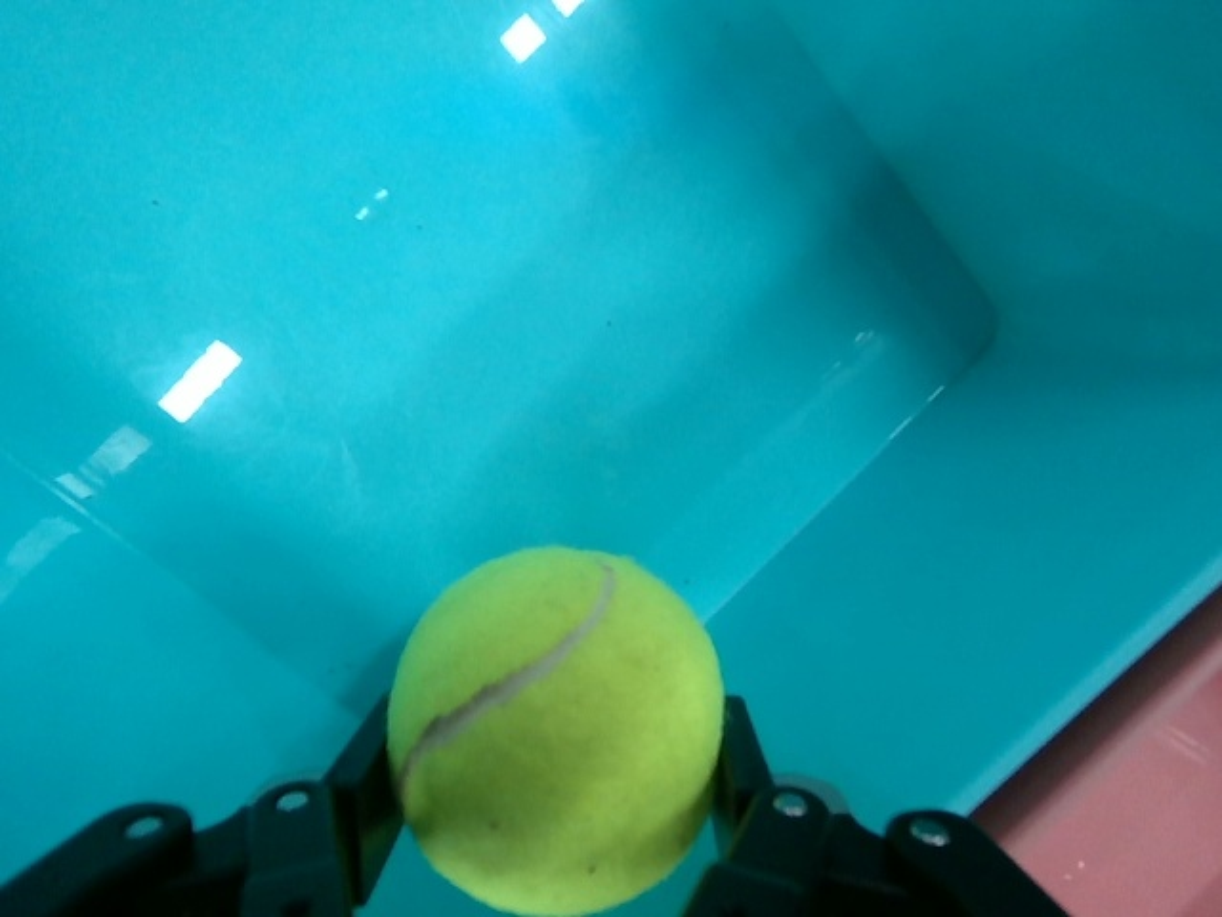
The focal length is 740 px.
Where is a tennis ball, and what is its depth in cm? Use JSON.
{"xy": [558, 696], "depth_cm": 11.9}
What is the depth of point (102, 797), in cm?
14.2
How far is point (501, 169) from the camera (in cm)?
19.8
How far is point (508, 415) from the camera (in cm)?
21.2
